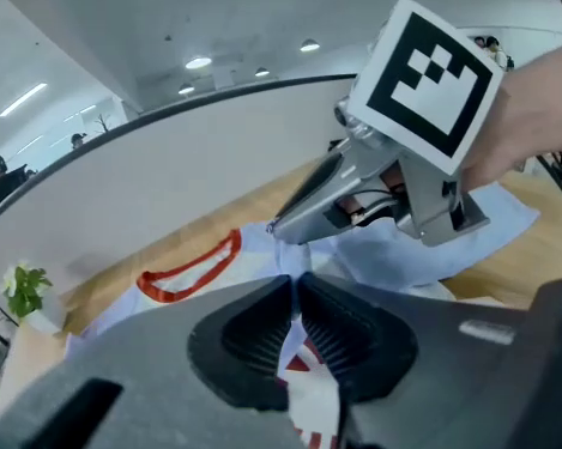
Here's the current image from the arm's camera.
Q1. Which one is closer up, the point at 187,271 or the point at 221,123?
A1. point at 187,271

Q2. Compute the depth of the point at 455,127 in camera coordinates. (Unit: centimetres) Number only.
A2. 5.4

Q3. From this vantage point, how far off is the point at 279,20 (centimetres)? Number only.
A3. 292.6

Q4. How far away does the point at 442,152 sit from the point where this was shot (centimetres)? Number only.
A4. 6.3

